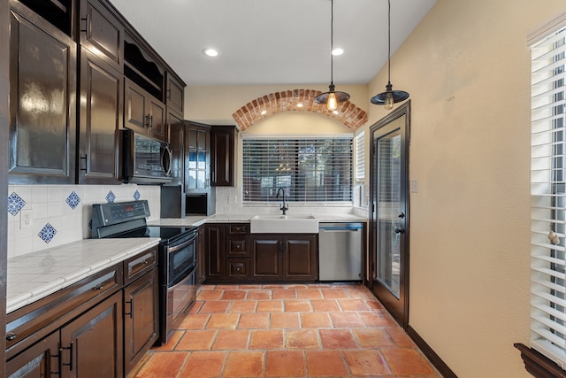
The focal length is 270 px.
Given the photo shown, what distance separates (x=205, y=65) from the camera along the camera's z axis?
2.98 meters

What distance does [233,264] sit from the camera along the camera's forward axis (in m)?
3.58

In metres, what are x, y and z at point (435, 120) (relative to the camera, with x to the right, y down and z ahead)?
(1.15, -0.51, 2.02)

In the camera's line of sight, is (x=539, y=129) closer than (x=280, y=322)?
Yes

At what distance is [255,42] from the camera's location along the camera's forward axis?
250cm

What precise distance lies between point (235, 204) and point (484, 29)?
11.5 feet

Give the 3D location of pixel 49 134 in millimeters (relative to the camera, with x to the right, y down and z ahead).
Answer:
(-1304, -306, 1494)

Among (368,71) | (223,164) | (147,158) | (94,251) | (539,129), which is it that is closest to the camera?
(539,129)

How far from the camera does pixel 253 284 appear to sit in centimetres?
360

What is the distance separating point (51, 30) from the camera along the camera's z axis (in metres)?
1.53

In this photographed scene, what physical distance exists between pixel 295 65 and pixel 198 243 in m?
2.38

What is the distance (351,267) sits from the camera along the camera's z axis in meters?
3.56

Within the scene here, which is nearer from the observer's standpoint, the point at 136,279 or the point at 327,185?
the point at 136,279

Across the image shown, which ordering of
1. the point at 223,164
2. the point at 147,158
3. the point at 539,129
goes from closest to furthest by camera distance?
the point at 539,129 < the point at 147,158 < the point at 223,164

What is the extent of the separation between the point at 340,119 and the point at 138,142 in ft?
9.54

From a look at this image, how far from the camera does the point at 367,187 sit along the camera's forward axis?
361cm

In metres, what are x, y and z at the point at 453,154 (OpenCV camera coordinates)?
(1.15, -0.23, 1.81)

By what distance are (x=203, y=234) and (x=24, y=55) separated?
2.50 metres

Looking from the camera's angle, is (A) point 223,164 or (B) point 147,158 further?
(A) point 223,164

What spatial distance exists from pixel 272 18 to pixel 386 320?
9.67ft

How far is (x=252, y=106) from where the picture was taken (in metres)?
3.65

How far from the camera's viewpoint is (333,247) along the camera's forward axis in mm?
3557

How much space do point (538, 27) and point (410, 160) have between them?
1.27 m
